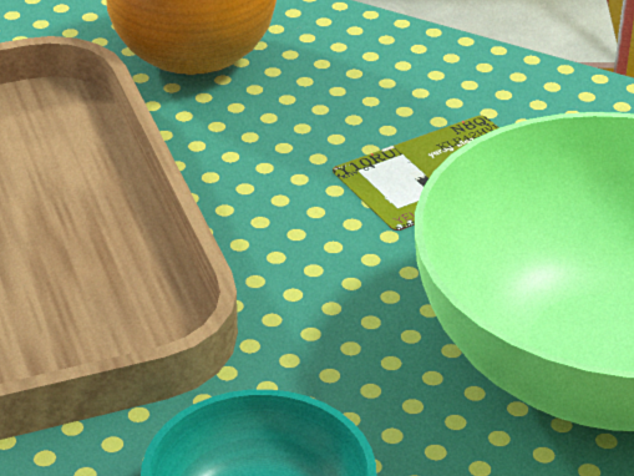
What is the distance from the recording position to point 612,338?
0.682 meters

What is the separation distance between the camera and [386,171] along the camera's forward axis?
0.774 meters

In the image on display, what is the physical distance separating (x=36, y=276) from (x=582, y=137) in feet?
0.770

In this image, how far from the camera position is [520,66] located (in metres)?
0.846

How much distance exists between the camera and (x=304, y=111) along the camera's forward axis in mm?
813

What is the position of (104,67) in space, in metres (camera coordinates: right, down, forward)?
(-0.102, -0.081, 0.812)

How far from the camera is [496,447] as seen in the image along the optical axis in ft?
2.095

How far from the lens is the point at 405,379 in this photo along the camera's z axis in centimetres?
66.8

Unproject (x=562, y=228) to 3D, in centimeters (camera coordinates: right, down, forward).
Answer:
(10.3, -0.4, 71.4)

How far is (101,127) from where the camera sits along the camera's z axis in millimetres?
795

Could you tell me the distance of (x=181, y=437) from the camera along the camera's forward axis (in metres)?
0.615
